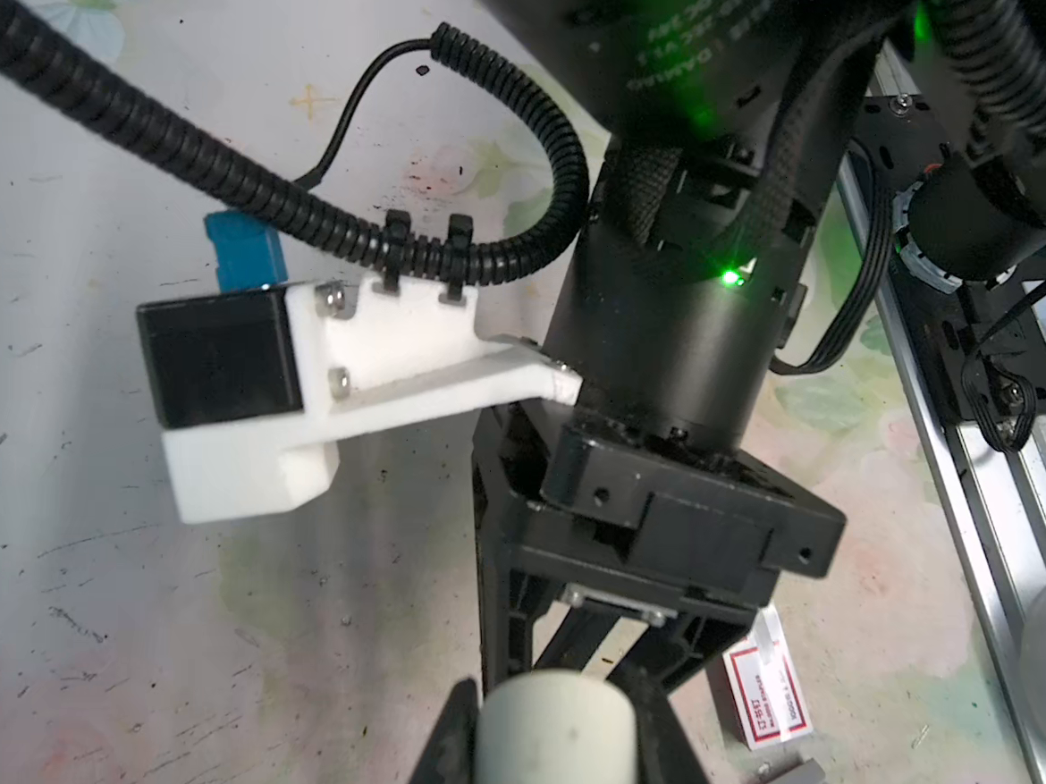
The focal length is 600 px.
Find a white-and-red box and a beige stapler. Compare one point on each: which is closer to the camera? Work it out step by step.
White-and-red box: pixel (769, 690), depth ≈ 25.9 cm
Beige stapler: pixel (557, 760), depth ≈ 7.2 cm
Compare the depths: 7.2 < 25.9
Closer: beige stapler
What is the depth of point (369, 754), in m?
0.250
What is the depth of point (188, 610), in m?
0.263
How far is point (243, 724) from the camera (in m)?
0.250
